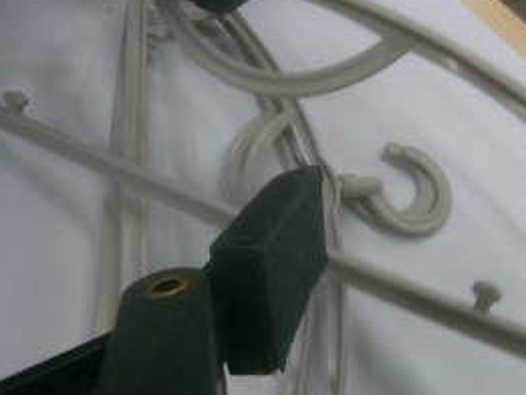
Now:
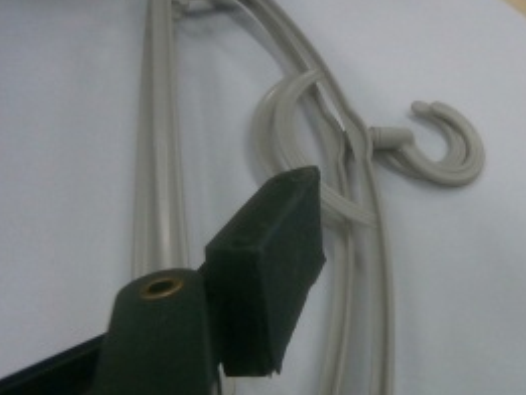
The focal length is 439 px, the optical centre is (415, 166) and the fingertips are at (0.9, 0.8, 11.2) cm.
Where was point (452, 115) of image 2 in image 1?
[424, 161]
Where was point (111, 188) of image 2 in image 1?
[76, 234]
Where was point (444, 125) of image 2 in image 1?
[415, 171]
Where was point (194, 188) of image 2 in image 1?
[160, 236]
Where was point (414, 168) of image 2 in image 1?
[379, 218]
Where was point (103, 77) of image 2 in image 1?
[73, 108]
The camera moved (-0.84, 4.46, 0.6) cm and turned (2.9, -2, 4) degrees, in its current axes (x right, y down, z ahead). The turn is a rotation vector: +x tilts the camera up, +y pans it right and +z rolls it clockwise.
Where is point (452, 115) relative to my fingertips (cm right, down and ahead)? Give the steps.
Same point in image 1: (424, 161)
Lens distortion: small
Corrected for the turn = (424, 161) rotated by (-2.9, 2, -4) degrees = (440, 182)
Parallax in y = 182 - 115 = 67 px
Pixels from centre = 182 - 166 = 16 px
Depth = (focal length * move down - pixels from centre * move ahead) / parallax = (439 * 4.46 - 16 * 0.6) / 67 = (1957.94 - 9.6) / 67 = 1948.34 / 67 = 29.1 cm
Right of the camera = (x - centre x) * depth / focal length = (452 - 415) * 29.1 / 439 = 2.5 cm
Down from the camera = (y - centre y) * depth / focal length = (115 - 166) * 29.1 / 439 = -3.4 cm
Offset = (right, down, depth) - fingertips = (2.5, -3.4, 29.1) - (0.9, 0.8, 11.2) = (1.6, -4.2, 17.9) cm
Between the fingers? no
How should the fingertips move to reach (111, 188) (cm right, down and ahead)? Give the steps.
Same point in image 1: (76, 234)
Lens distortion: small
Corrected for the turn = (76, 234) rotated by (-2.9, 2, -4) degrees = (103, 278)
Parallax in y = 278 - 188 = 90 px
Pixels from centre = 278 - 166 = 112 px
Depth = (focal length * move down - pixels from centre * move ahead) / parallax = (439 * 4.46 - 112 * 0.6) / 90 = (1957.94 - 67.2) / 90 = 1890.74 / 90 = 21.0 cm
Right of the camera ≈ -14.7 cm
Down from the camera ≈ 1.0 cm
Offset = (right, down, depth) - fingertips = (-14.7, 1.0, 21.0) - (0.9, 0.8, 11.2) = (-15.6, 0.2, 9.8) cm
Between the fingers? no
